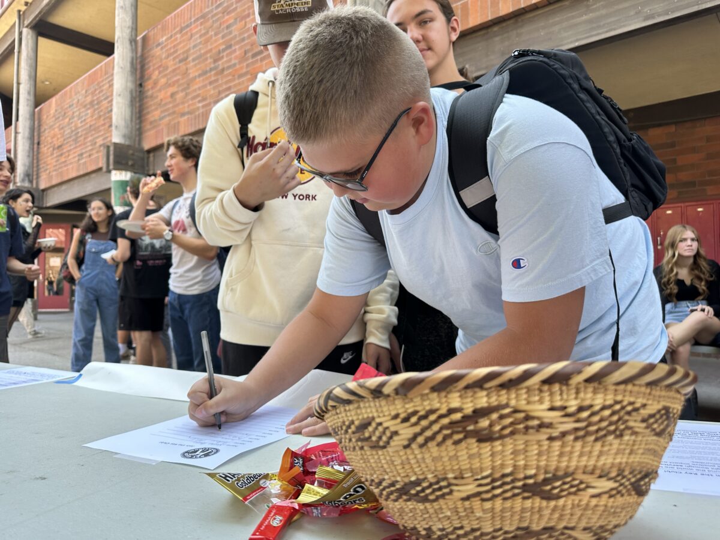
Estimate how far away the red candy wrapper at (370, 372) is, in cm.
87.5
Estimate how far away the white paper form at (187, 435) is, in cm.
88.1
